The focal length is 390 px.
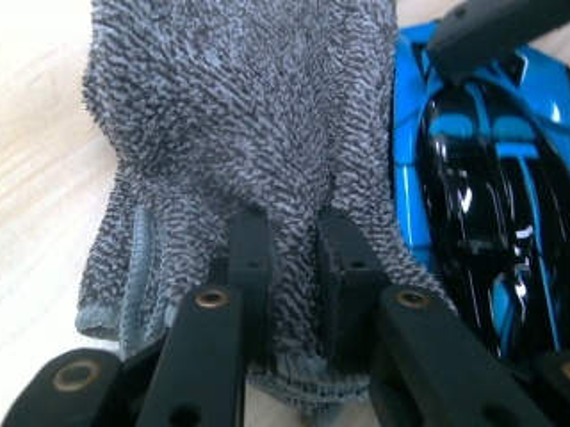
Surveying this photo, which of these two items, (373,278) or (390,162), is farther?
(390,162)

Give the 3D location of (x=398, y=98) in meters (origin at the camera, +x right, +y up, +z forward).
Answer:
(0.034, 0.035, 0.120)

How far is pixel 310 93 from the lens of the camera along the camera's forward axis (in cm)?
9.3

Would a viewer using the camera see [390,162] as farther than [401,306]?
Yes

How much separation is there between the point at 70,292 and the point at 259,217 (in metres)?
0.07

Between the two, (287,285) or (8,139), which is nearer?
(287,285)

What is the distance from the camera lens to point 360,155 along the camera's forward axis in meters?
0.10

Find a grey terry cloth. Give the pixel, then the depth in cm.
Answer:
[230, 114], 8.2 cm

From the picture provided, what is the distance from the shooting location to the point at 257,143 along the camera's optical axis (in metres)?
0.08

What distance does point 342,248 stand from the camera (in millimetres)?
77

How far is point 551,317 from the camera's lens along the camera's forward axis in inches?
4.07

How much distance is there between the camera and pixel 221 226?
0.282 feet

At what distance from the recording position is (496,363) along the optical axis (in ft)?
0.18

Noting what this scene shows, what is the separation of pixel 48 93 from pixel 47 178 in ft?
0.11

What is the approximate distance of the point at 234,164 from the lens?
0.274 feet

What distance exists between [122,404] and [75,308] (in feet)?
0.23

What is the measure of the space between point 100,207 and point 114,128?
52 millimetres

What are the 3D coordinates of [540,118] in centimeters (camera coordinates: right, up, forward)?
(8.1, 3.0, 13.0)
